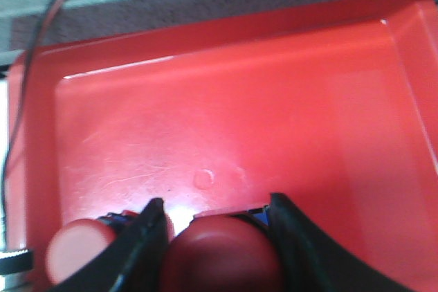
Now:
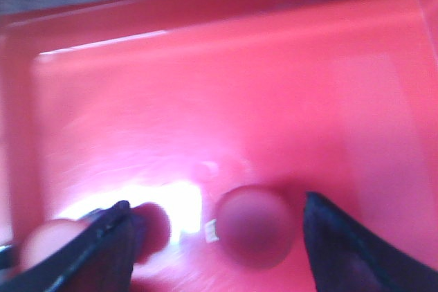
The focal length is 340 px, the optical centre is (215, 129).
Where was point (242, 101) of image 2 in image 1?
[237, 116]
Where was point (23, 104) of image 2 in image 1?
[46, 121]
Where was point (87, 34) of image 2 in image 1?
[102, 60]
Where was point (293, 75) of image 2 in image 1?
[281, 93]
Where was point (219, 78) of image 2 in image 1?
[216, 97]
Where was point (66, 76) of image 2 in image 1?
[83, 97]
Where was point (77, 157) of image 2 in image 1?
[91, 168]
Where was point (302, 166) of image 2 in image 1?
[291, 173]
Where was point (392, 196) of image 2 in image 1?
[372, 198]
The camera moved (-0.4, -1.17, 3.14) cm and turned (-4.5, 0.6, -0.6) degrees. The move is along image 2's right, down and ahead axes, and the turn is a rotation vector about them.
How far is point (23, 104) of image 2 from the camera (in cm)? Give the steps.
In image 1: (46, 121)
Lens distortion: small
Corrected for the turn = (46, 121) rotated by (4.5, -0.6, 0.6) degrees = (41, 92)
Parallax in x = 41 - 23 = 18 px
Pixels from centre = 41 - 215 = -174 px
Depth = (focal length · move right - pixels from centre · move ahead) / parallax = (340 · (-0.4) - (-174) · 3.14) / 18 = (-136 - (-546.36)) / 18 = 410.36 / 18 = 22.8 cm
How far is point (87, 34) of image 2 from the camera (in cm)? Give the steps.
In image 1: (102, 60)
Lens distortion: small
Corrected for the turn = (102, 60) rotated by (4.5, -0.6, 0.6) degrees = (97, 30)
Parallax in x = 97 - 87 = 10 px
Pixels from centre = 97 - 215 = -118 px
Depth = (focal length · move right - pixels from centre · move ahead) / parallax = (340 · (-0.4) - (-118) · 3.14) / 10 = (-136 - (-370.52)) / 10 = 234.52 / 10 = 23.5 cm
